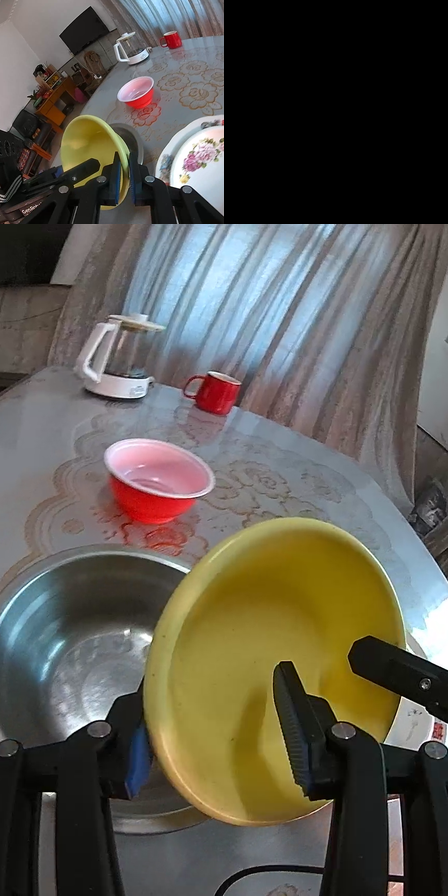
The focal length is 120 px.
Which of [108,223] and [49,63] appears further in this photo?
[49,63]

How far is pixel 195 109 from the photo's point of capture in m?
0.229

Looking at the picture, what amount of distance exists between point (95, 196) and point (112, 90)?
498 mm

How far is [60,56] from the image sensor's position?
2542 millimetres

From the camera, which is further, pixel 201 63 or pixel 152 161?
pixel 201 63

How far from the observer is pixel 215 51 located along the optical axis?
12.78 inches

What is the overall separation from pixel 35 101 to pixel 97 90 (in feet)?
8.736

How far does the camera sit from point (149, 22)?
1310 mm

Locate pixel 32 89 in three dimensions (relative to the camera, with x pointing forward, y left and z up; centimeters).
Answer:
(265.4, 208.1, 61.9)

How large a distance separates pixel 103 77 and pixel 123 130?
213.9 cm

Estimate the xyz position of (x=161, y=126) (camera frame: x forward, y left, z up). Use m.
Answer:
(0.258, -0.111, -0.031)

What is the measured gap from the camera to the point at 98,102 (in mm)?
529

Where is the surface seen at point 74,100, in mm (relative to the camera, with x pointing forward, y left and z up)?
(3130, 1007, 317)

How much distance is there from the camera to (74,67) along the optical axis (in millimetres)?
2640

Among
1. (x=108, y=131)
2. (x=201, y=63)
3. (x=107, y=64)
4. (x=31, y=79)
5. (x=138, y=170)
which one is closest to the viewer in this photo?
(x=138, y=170)

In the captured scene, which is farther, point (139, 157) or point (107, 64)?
point (107, 64)

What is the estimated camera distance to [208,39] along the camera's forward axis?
16.32 inches

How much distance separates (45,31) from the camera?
206.0cm

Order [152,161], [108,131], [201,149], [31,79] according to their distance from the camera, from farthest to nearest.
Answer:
[31,79] → [152,161] → [201,149] → [108,131]

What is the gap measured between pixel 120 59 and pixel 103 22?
159.4 centimetres

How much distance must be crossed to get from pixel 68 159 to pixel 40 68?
11.074 feet

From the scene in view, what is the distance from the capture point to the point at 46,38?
2200mm

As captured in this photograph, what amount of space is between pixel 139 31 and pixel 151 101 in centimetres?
169.0
